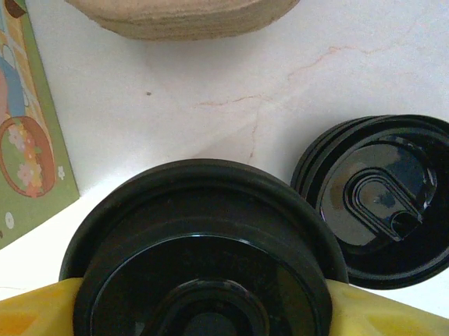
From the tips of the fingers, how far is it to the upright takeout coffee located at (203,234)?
33 mm
